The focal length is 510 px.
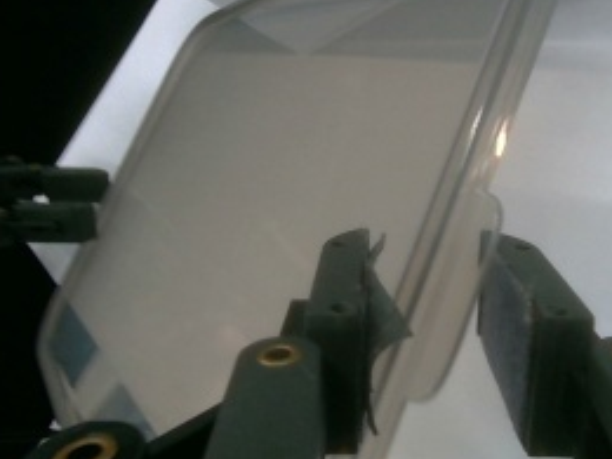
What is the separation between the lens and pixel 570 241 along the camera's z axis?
0.141 metres

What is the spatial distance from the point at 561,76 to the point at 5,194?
340 millimetres

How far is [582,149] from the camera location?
0.149 metres

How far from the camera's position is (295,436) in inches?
2.14

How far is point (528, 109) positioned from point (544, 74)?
0.014 meters

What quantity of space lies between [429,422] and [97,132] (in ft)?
1.259

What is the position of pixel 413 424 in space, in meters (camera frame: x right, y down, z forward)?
(0.033, 0.060, 0.153)

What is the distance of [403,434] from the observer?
0.154 meters

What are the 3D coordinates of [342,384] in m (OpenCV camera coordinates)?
(0.005, 0.022, 0.074)

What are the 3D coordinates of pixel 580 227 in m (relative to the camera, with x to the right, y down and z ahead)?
(0.080, -0.001, 0.140)

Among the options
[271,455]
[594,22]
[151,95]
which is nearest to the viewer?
[271,455]

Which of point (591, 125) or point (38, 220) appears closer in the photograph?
point (591, 125)

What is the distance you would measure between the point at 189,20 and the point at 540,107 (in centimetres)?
31.9

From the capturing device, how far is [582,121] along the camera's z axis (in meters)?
0.152

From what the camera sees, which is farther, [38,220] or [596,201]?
[38,220]

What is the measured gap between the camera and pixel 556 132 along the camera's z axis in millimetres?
157

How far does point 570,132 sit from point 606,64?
2.6cm

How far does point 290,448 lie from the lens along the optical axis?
5.3 centimetres

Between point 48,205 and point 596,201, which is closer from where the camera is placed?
point 596,201

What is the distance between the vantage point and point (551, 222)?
0.147 m

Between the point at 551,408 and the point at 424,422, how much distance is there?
8.8 centimetres

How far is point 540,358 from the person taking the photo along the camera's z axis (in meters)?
0.068

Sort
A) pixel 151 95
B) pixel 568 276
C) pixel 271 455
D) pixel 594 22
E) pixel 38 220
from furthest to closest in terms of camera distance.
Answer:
pixel 151 95 > pixel 38 220 > pixel 594 22 > pixel 568 276 > pixel 271 455
